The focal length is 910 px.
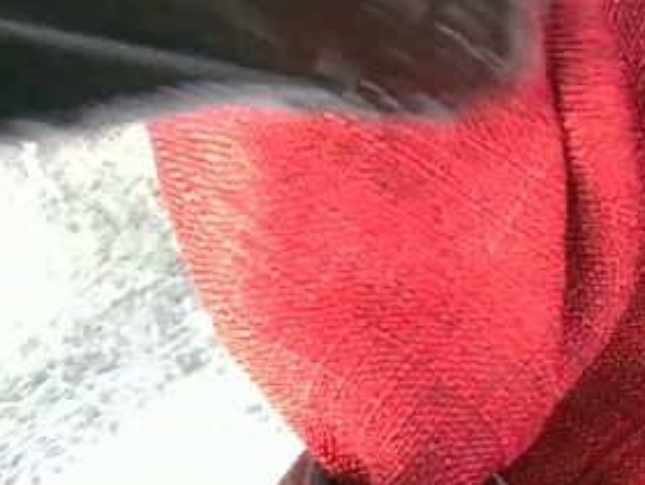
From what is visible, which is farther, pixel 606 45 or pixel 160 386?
pixel 160 386

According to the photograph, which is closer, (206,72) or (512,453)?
(206,72)

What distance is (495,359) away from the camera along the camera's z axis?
0.375 feet

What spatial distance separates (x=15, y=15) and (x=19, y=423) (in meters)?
0.133

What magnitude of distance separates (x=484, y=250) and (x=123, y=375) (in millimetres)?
84

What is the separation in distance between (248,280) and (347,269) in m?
0.014

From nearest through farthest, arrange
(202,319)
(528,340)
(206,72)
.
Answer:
(206,72)
(528,340)
(202,319)

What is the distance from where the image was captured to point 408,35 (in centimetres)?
7.6

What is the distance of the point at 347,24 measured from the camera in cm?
7.3

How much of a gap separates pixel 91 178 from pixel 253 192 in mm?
54

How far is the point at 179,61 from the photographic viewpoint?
7.3 cm

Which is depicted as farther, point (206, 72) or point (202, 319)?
point (202, 319)

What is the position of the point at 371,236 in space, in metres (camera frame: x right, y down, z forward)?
(0.006, -0.001, 0.115)

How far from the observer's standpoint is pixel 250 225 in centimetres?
12.0

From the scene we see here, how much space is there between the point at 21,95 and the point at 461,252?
2.45 inches

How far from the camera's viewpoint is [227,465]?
16.8 cm

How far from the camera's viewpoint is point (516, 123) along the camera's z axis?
0.115 metres

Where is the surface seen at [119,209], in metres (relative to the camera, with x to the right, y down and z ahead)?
(-0.035, -0.005, 0.163)

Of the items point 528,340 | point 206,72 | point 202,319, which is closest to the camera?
point 206,72

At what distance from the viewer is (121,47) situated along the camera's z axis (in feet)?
0.231

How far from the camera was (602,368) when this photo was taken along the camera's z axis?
5.28 inches

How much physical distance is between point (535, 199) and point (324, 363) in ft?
0.111

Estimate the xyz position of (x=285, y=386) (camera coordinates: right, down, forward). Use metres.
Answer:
(-0.005, 0.019, 0.119)
